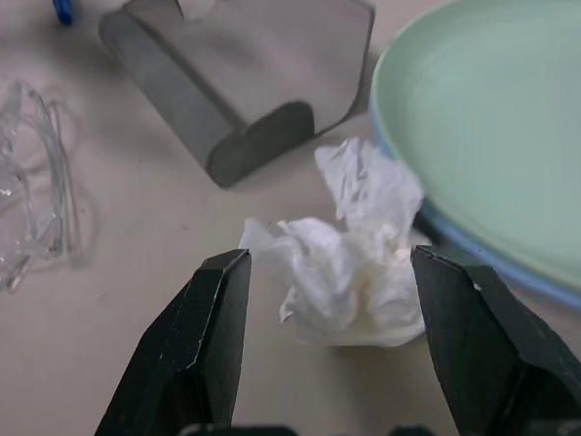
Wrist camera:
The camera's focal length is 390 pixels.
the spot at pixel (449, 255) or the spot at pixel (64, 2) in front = spot at pixel (449, 255)
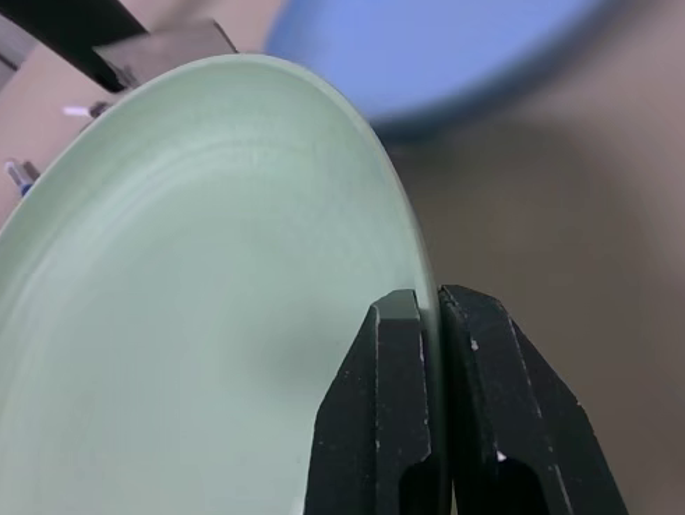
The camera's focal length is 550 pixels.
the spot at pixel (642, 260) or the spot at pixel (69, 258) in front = spot at pixel (642, 260)
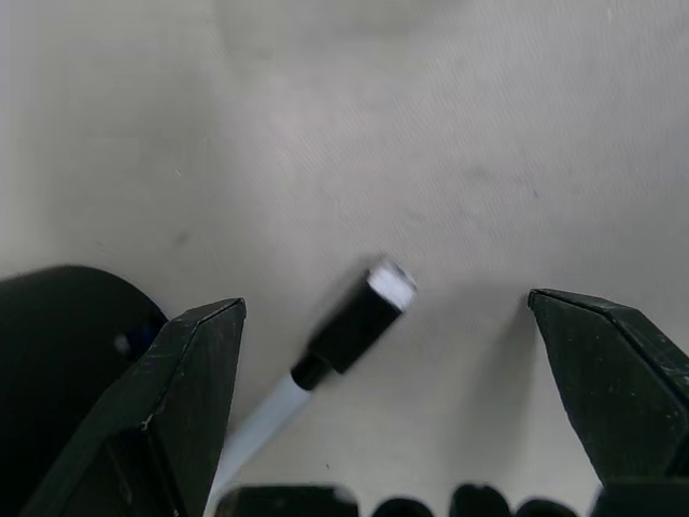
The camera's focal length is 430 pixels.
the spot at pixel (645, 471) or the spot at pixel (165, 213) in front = spot at pixel (645, 471)
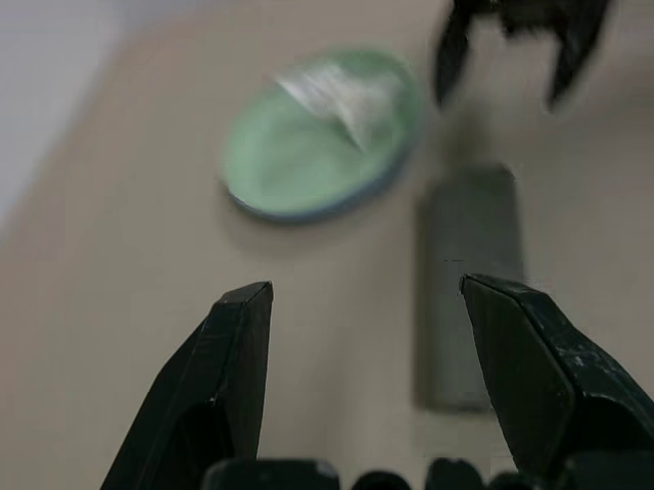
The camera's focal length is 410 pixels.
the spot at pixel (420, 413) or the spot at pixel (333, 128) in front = spot at pixel (420, 413)
